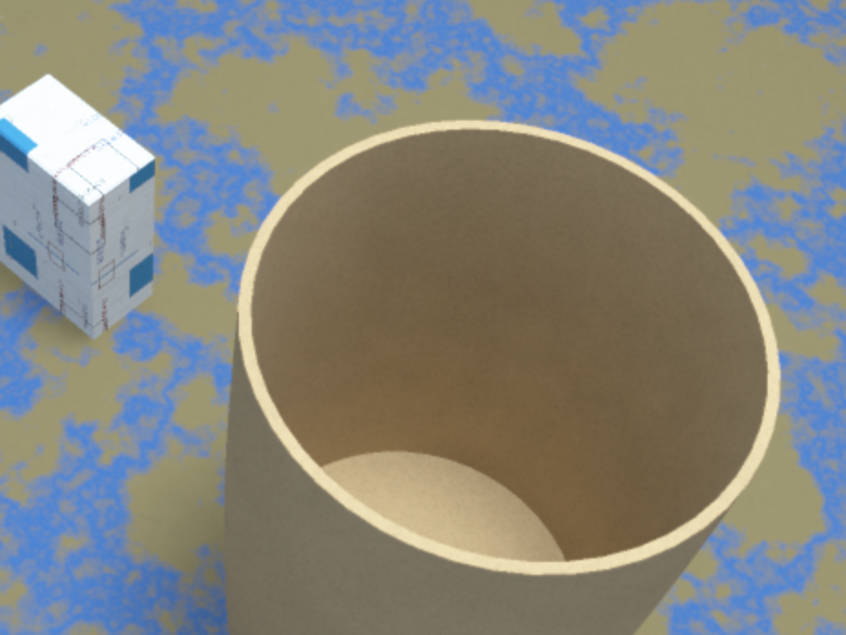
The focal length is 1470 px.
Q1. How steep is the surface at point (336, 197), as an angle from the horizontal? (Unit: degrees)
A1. 90°

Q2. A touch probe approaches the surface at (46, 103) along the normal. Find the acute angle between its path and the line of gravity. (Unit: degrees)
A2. 0°

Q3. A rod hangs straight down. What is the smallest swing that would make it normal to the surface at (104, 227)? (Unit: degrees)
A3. 90°

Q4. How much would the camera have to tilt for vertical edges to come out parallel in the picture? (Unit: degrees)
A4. 53°

